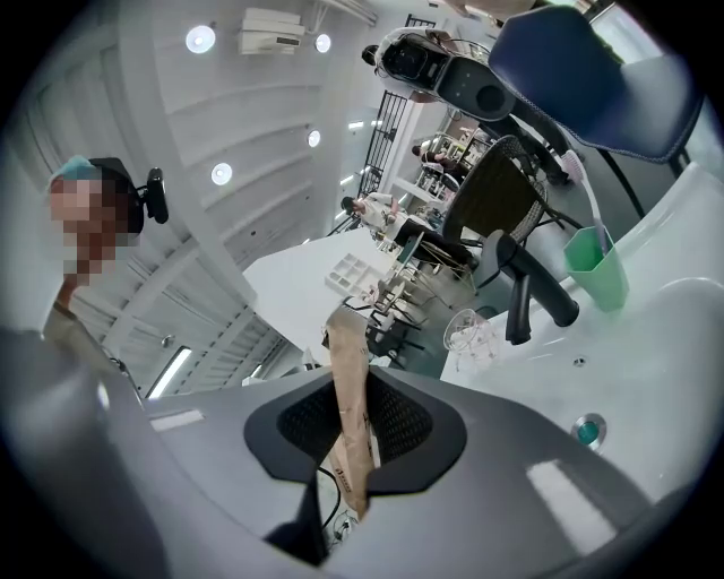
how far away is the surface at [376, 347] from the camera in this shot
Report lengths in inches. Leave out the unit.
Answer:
71.6
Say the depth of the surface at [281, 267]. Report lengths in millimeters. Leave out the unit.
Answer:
3578
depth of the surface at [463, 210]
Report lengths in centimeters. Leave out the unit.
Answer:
51.1
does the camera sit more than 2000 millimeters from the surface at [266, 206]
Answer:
yes
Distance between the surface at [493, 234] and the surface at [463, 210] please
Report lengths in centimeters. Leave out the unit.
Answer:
42.2
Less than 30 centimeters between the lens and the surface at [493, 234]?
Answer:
yes
